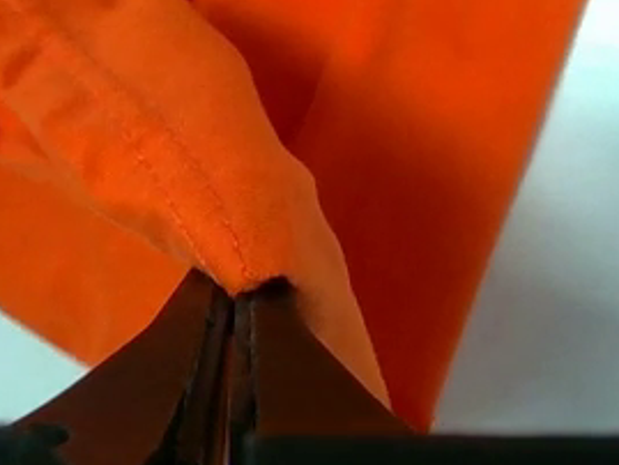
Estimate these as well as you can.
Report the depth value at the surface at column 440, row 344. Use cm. 26.1 centimetres
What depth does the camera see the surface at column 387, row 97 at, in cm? 25.2 centimetres
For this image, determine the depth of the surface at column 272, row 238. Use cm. 12.9 centimetres
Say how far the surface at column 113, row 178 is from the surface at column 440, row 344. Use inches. 5.6 inches
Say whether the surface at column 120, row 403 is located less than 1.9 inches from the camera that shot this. No
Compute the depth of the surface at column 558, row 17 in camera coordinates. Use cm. 23.2 centimetres
